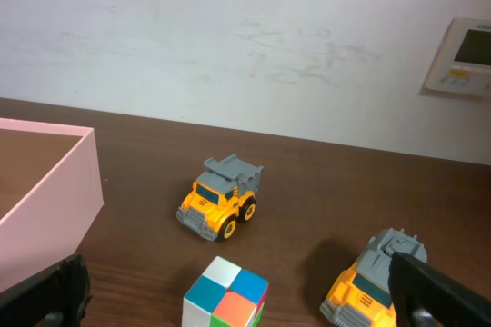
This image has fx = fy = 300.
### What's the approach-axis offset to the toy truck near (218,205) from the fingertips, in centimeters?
~19.8 cm

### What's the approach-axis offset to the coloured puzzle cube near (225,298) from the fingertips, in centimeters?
~8.5 cm

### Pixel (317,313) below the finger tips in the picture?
yes

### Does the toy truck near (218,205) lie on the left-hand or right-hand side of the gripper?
left

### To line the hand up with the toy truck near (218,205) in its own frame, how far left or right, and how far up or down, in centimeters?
left by 1.5 cm, then down by 10.3 cm

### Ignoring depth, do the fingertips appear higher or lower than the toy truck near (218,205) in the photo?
lower

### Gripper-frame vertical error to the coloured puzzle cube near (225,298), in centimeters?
down by 11.2 cm

